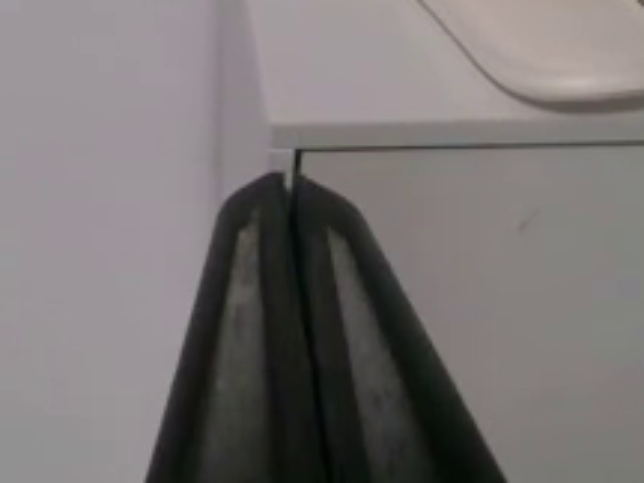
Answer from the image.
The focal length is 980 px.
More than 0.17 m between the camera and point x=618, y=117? yep
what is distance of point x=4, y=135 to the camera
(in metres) approximately 0.552 m
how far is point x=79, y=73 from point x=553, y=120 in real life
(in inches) approximately 12.6 in
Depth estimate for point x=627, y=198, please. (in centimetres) approximately 32.5 cm
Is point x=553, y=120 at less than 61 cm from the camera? yep
